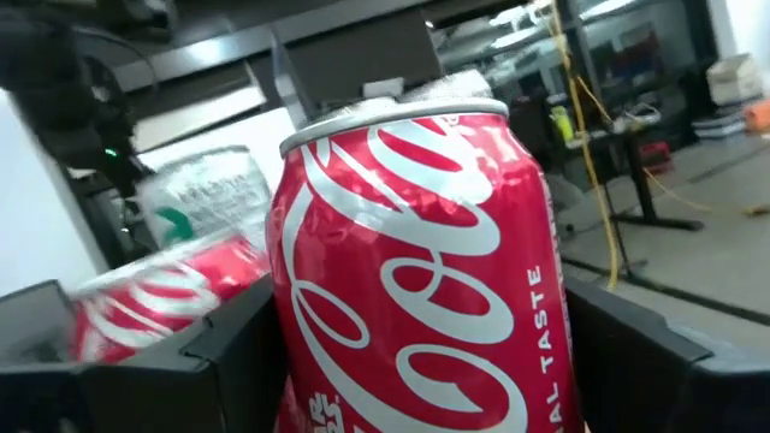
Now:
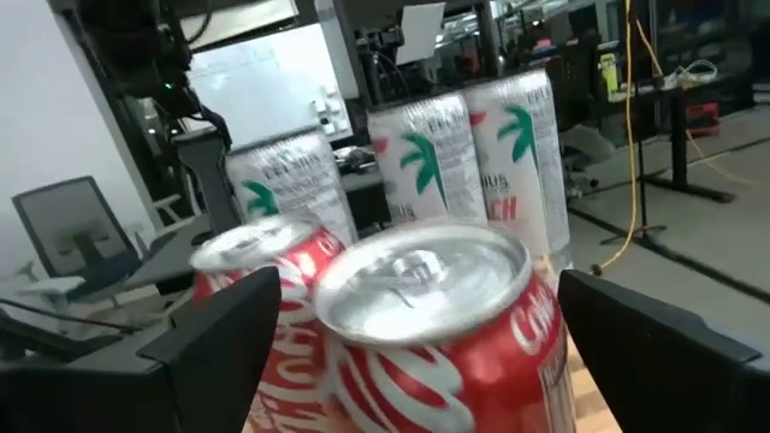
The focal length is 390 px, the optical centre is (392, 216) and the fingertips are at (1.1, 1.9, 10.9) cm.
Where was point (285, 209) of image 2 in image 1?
[204, 233]
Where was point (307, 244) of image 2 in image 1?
[218, 250]
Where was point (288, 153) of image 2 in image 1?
[205, 172]
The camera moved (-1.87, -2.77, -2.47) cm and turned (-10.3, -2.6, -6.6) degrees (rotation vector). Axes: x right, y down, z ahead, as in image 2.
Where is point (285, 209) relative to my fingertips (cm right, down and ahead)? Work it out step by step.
In image 1: (204, 233)
Lens distortion: small
Corrected for the turn = (204, 233) rotated by (10.3, 2.6, 6.6) degrees = (226, 142)
Shift in y = 142 - 209 = -67 px
Pixels from centre = 142 - 216 = -74 px
Depth = (focal length * move down - pixels from centre * move ahead) / shift = (390 * (-2.77) - (-74) * (-2.47)) / (-67) = (-1080.3 - 182.78) / (-67) = -1263.08 / (-67) = 18.9 cm
Right of the camera = (x - centre x) * depth / focal length = (285 - 392) * 18.9 / 390 = -5.2 cm
Down from the camera = (y - centre y) * depth / focal length = (209 - 216) * 18.9 / 390 = -0.3 cm
From the fingertips = (right, down, depth) - fingertips = (-5.2, -0.3, 18.9) - (1.1, 1.9, 10.9) = (-6.3, -2.2, 8.0) cm
Between the fingers? no
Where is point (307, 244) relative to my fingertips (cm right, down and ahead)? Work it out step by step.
In image 1: (218, 250)
Lens distortion: small
Corrected for the turn = (218, 250) rotated by (10.3, 2.6, 6.6) degrees = (239, 161)
Shift in y = 161 - 244 = -83 px
Pixels from centre = 161 - 216 = -55 px
Depth = (focal length * move down - pixels from centre * move ahead) / shift = (390 * (-2.77) - (-55) * (-2.47)) / (-83) = (-1080.3 - 135.85) / (-83) = -1216.15 / (-83) = 14.7 cm
Right of the camera = (x - centre x) * depth / focal length = (307 - 392) * 14.7 / 390 = -3.2 cm
Down from the camera = (y - centre y) * depth / focal length = (244 - 216) * 14.7 / 390 = 1.1 cm
From the fingertips = (right, down, depth) - fingertips = (-3.2, 1.1, 14.7) - (1.1, 1.9, 10.9) = (-4.3, -0.8, 3.8) cm
Between the fingers? no
